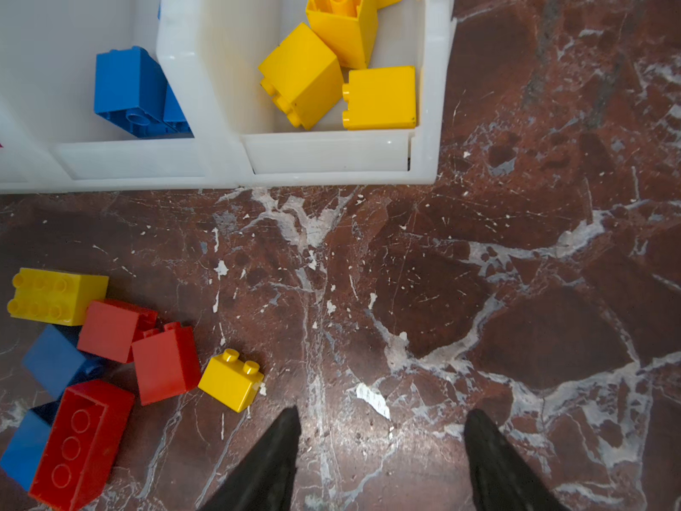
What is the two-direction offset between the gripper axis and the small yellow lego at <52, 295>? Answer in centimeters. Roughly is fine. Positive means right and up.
-22, -2
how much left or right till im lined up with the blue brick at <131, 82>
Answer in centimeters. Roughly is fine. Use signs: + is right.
-15
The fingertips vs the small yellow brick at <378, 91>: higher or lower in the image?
lower
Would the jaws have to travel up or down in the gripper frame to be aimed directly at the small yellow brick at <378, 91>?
up
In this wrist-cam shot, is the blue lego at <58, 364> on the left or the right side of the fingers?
left
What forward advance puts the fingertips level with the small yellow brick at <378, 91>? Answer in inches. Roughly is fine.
5
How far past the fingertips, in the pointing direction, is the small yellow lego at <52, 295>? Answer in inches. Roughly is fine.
4
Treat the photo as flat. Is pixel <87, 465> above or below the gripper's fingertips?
below
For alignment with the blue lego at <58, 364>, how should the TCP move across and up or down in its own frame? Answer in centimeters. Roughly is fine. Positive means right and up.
-21, -6
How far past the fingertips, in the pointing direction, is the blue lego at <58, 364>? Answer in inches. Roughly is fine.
3
